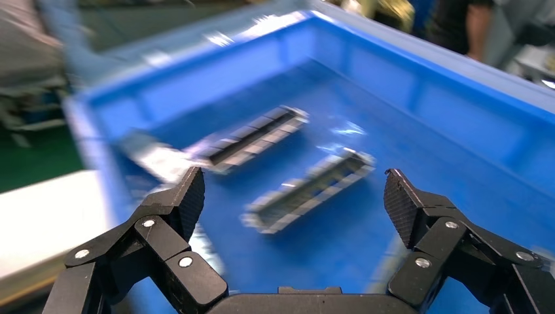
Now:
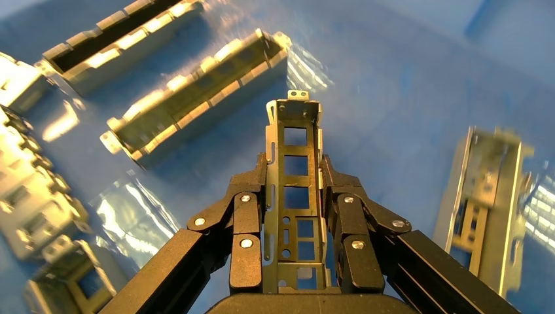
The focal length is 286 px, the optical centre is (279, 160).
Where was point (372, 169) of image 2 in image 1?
hidden
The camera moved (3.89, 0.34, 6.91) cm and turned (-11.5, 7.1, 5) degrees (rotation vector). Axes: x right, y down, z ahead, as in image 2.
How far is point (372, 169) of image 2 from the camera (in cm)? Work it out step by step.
In image 1: hidden, so can't triangulate
Estimated depth ≈ 22.8 cm
